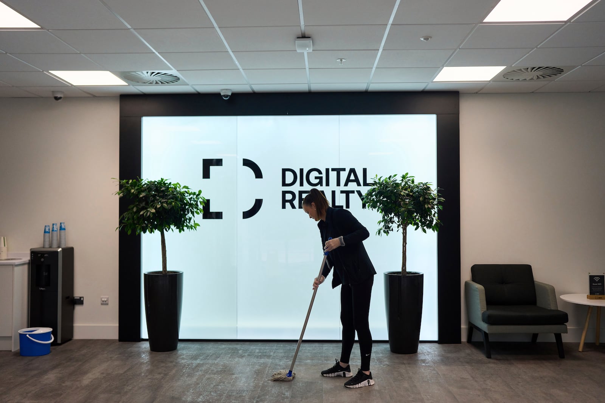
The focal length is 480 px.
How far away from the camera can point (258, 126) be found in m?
5.63

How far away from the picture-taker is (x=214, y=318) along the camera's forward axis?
18.2 ft

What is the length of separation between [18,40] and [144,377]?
9.76ft

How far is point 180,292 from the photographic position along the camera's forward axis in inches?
201

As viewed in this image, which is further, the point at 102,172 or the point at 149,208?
the point at 102,172

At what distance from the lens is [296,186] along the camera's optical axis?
5605 mm

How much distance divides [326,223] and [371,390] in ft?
4.57

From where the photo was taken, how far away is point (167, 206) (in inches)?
187

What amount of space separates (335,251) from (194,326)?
2460mm

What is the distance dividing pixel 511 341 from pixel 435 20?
3721 mm

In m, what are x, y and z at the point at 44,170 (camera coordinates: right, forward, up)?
(-3.03, 5.64, 0.36)

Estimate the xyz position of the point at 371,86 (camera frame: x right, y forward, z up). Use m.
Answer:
(0.76, 5.30, 1.27)

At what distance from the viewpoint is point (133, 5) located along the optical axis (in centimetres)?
319

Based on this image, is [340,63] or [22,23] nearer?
[22,23]

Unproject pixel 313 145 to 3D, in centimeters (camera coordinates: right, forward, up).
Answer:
(13, 562, 66)

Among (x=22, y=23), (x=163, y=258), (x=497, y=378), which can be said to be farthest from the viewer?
(x=163, y=258)

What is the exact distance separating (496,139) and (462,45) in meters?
1.90

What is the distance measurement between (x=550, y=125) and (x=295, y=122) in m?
2.94

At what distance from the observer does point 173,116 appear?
18.4ft

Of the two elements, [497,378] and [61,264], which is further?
[61,264]

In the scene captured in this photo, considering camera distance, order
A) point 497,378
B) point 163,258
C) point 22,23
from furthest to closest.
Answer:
point 163,258 > point 497,378 > point 22,23

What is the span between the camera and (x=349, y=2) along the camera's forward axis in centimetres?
316

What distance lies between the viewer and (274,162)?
5629mm
